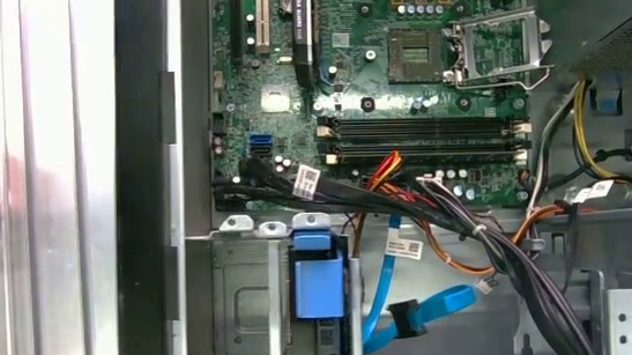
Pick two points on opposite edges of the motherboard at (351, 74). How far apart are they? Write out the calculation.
Physical size ≈ 21.7 cm
Edges: (213, 74), (499, 74)
Apparent size = 499 − 213 = 286 px
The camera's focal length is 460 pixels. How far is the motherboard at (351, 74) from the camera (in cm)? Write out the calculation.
Distance from the camera = focal length × physical size / apparent size = 460 × 21.7 / 286 = 34.9 cm
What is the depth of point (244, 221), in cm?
21.0
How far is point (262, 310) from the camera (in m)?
0.364
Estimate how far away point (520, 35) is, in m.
0.358
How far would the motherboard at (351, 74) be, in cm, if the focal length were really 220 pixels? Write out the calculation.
Distance from the camera = focal length × physical size / apparent size = 220 × 21.7 / 286 = 16.7 cm
